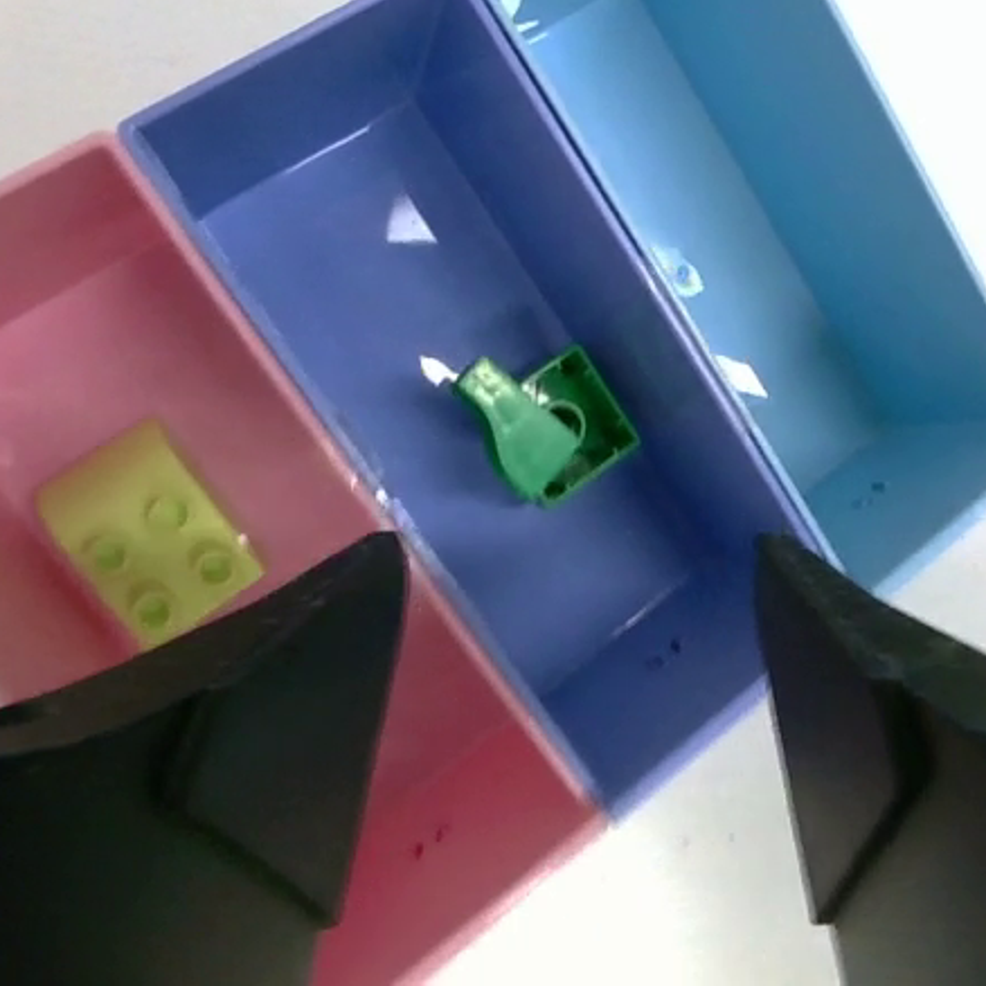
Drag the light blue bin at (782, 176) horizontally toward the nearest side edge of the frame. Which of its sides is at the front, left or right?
right
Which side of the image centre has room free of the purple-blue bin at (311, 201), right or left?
right
